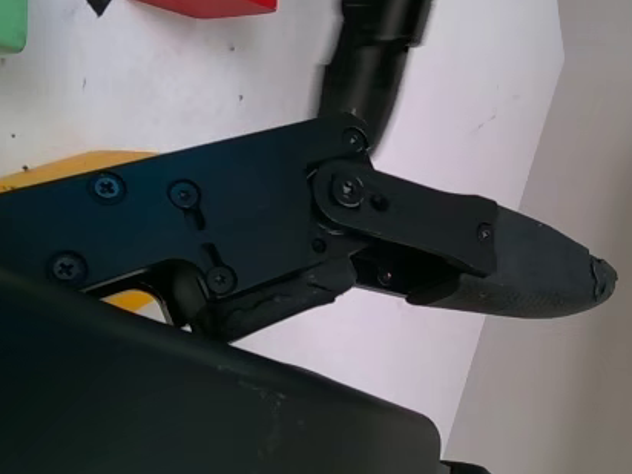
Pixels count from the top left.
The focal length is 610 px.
Operator: Is the point at <138, 77> farther from the camera than the point at <457, 57>? Write 1 for yes and 0 for no.
Robot: 0
Operator: Is the point at <554, 358> farther from the camera than the point at <213, 79>? Write 1 for yes and 0 for no.
Robot: 1
Operator: Is the point at <29, 32> farther from the camera than the point at <546, 451>? Write 1 for yes and 0 for no.
Robot: 0
Operator: What distance separates the point at <255, 63> from the camera, in meters? Round it.
Robot: 0.34
